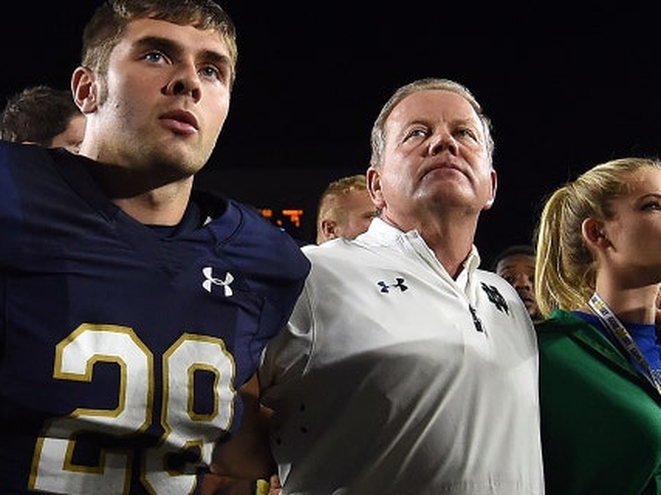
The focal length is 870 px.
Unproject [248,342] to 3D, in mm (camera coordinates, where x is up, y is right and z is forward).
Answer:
(-150, -129, 1384)

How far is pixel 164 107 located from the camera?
53.6 inches

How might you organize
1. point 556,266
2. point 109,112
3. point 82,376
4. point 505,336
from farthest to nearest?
1. point 556,266
2. point 505,336
3. point 109,112
4. point 82,376

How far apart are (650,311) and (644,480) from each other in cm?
43

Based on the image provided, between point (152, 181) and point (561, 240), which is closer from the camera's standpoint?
point (152, 181)

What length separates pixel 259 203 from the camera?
293 inches

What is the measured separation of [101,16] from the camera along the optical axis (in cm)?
147

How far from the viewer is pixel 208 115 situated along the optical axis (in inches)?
55.7

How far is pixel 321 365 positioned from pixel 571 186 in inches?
37.1

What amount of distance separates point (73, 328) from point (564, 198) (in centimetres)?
133

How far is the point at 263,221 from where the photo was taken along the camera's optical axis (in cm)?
154

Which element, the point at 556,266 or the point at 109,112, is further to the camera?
the point at 556,266

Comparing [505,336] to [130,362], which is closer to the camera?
[130,362]

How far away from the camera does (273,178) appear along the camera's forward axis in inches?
296

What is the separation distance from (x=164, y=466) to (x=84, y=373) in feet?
0.63

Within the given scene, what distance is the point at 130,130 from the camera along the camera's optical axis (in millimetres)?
1356

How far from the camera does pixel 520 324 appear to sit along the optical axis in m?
1.76

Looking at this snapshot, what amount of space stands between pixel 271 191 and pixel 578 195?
5525 mm

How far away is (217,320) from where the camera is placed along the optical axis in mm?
1329

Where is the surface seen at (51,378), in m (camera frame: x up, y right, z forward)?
(-0.17, -0.37, 1.17)

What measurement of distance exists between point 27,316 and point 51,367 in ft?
0.25

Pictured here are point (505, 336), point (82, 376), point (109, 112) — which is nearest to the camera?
point (82, 376)

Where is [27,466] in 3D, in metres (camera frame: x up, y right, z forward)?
(-0.28, -0.39, 1.15)
